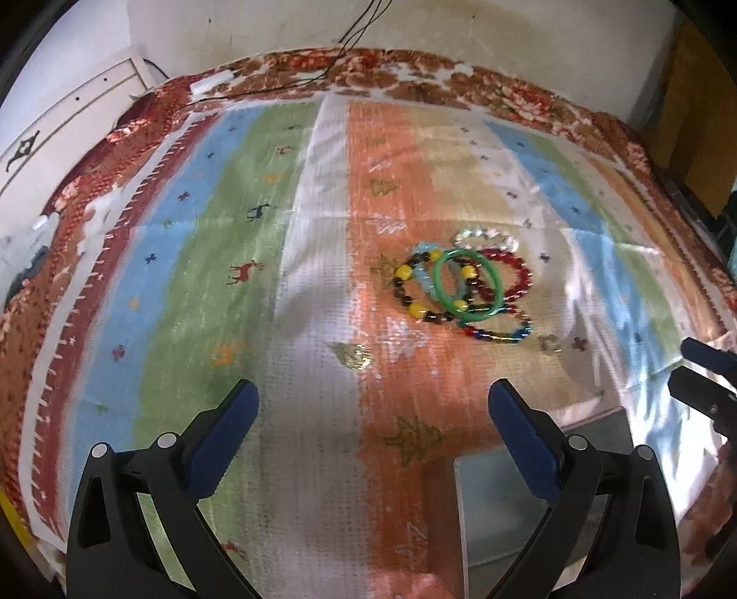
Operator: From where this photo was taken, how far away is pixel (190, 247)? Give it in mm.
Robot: About 260mm
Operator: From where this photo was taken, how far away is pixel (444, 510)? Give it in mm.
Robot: About 156mm
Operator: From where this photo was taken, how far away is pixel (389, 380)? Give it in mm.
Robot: About 209mm
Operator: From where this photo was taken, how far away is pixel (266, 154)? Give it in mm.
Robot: About 369mm
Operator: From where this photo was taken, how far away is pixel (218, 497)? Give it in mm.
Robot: About 141mm
